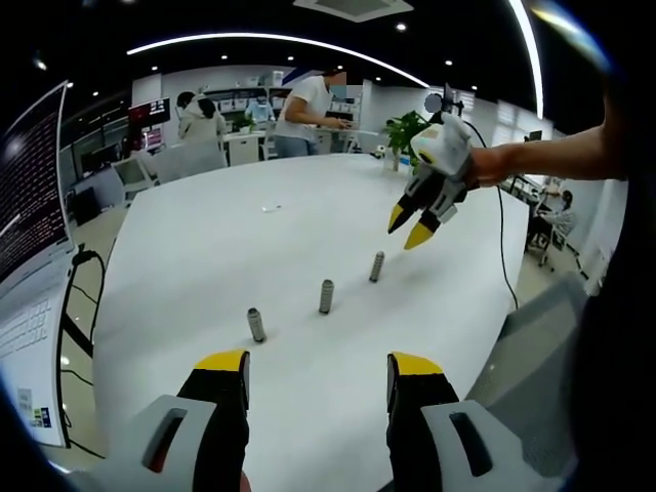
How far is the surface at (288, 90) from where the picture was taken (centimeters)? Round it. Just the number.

447

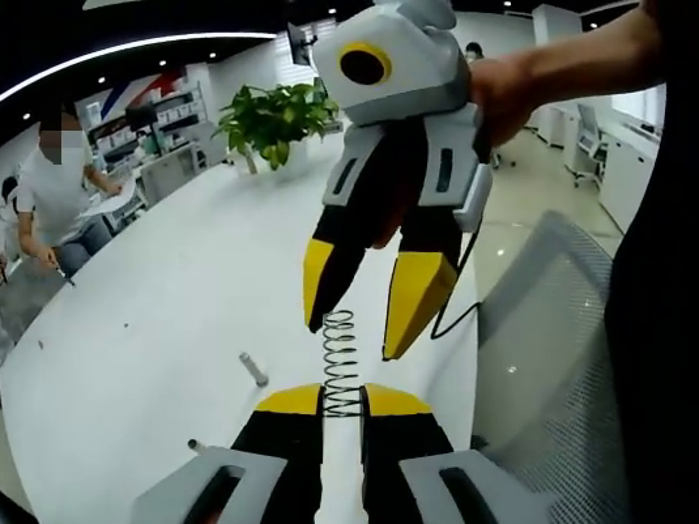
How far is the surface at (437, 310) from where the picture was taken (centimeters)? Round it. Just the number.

12

